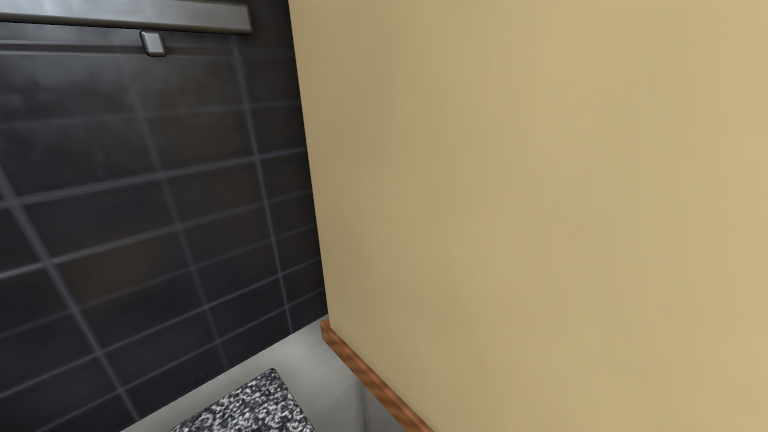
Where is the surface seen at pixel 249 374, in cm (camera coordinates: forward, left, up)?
(75.6, 33.1, -39.0)

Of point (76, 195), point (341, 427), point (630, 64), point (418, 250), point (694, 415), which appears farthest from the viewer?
point (341, 427)

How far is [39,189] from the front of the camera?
36.2 centimetres

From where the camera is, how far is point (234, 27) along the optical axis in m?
0.433

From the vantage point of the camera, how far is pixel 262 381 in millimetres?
605

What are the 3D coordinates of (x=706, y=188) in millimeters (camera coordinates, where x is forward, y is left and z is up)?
(163, -171, 15)

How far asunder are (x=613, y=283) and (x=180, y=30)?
0.543 m

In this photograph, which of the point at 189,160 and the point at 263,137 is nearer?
the point at 189,160

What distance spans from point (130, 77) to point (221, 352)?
1.565 ft

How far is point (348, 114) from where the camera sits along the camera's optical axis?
1.235ft

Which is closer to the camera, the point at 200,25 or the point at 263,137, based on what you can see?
the point at 200,25

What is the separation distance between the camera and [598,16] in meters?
0.175

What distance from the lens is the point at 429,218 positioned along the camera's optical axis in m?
0.325

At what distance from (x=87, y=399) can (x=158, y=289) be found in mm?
186

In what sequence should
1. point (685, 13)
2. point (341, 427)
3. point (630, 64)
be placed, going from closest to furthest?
point (685, 13), point (630, 64), point (341, 427)

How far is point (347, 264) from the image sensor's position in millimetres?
496

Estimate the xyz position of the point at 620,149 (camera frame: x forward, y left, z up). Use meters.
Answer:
(0.185, -0.142, 0.040)

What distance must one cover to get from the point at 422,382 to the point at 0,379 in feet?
1.779

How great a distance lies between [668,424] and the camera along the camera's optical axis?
21.0cm

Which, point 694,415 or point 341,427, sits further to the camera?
point 341,427

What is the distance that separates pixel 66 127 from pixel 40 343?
0.940 feet

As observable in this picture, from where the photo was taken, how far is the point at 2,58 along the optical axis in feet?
1.040

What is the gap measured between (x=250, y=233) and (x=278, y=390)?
0.306 meters
